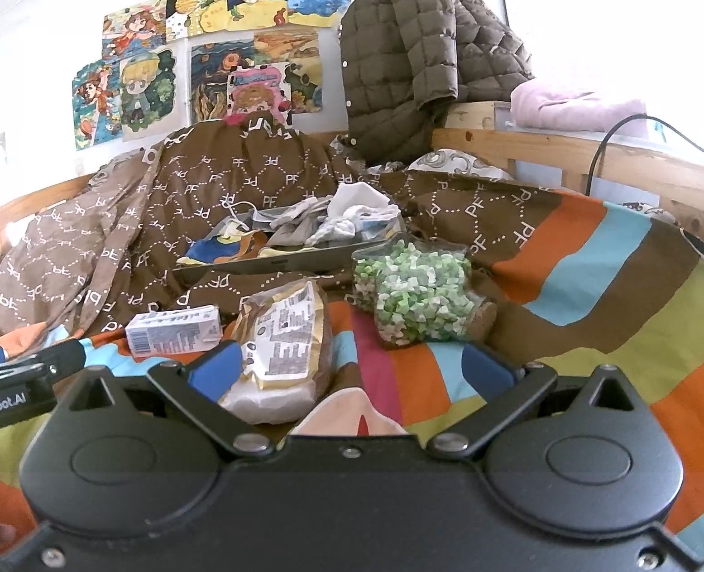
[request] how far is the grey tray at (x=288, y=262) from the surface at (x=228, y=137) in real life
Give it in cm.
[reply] approximately 65.1 centimetres
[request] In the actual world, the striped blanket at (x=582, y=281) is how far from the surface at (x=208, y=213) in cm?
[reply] approximately 77.4 centimetres
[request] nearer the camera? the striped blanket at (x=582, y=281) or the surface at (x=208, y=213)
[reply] the striped blanket at (x=582, y=281)
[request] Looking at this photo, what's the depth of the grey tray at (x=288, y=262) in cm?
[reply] approximately 52.0 centimetres
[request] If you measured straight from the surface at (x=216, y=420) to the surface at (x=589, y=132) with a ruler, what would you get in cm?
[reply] approximately 69.1 centimetres
